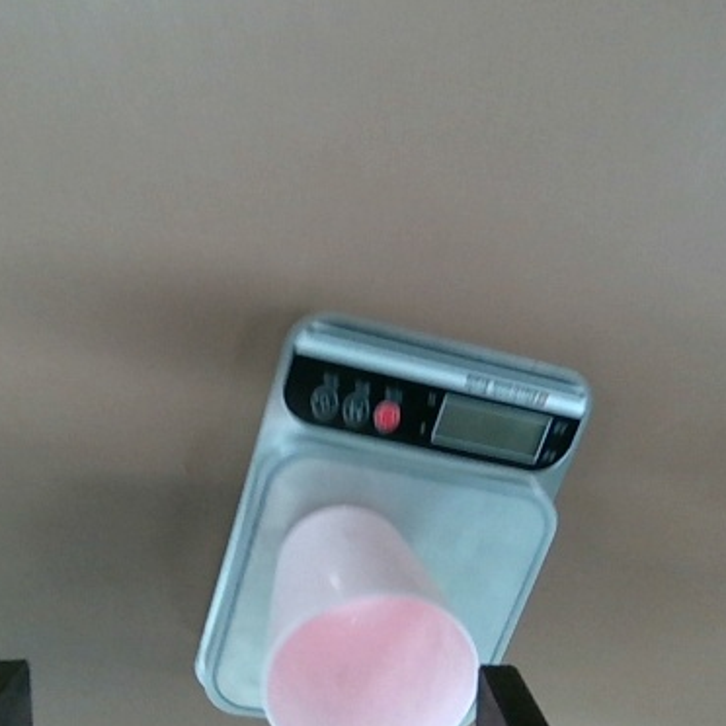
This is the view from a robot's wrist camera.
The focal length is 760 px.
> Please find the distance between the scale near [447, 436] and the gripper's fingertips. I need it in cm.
Roughly 20.0cm.
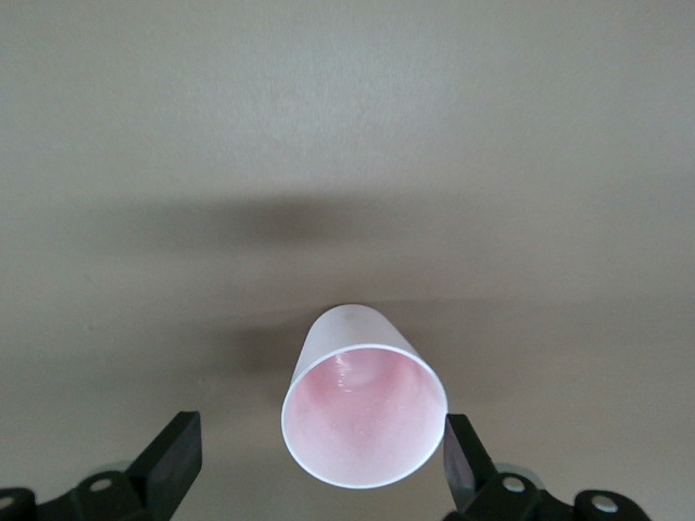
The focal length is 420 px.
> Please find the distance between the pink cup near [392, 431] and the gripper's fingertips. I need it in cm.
Roughly 7.6cm.
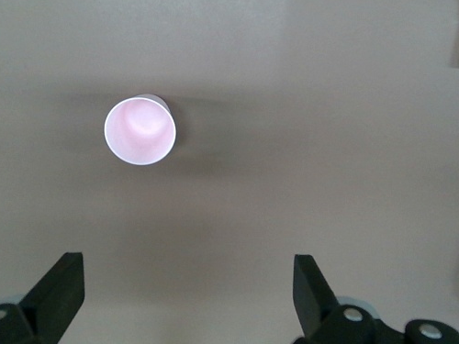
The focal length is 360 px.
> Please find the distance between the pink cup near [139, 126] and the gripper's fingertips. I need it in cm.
Roughly 31.4cm.
